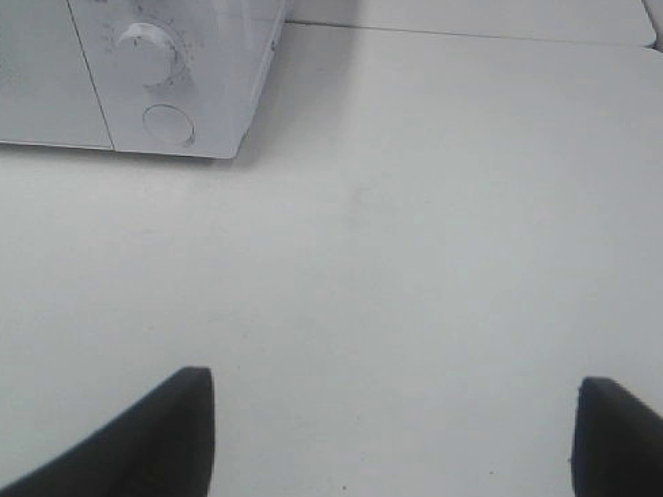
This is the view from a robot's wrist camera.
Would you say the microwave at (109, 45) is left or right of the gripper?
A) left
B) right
A
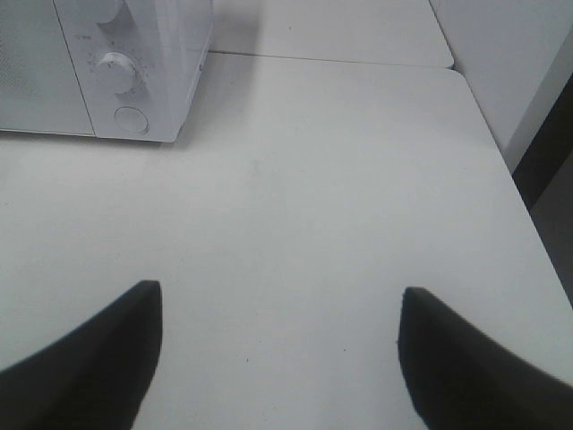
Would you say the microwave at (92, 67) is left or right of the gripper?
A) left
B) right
A
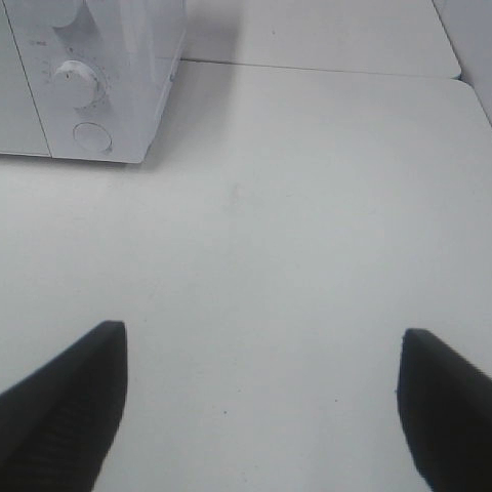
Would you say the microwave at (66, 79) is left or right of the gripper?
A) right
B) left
B
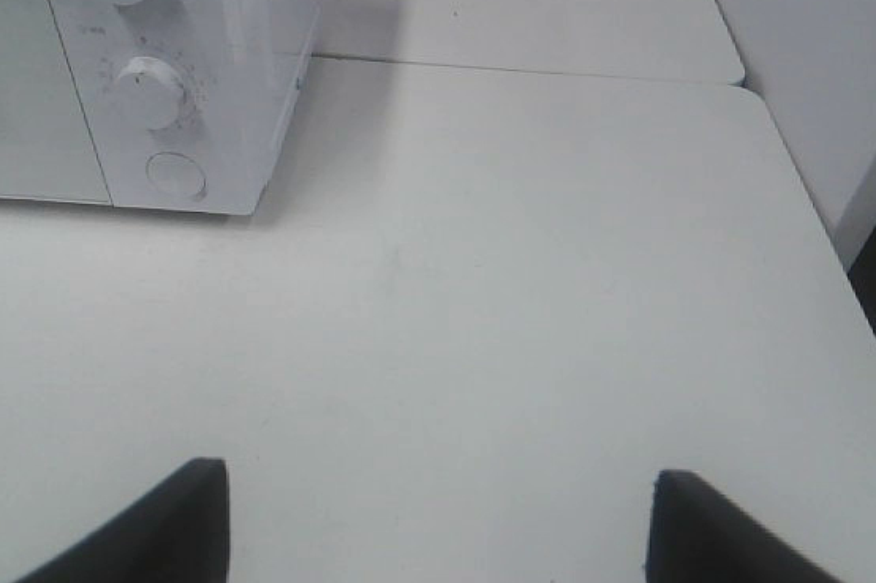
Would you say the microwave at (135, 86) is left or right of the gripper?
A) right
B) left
B
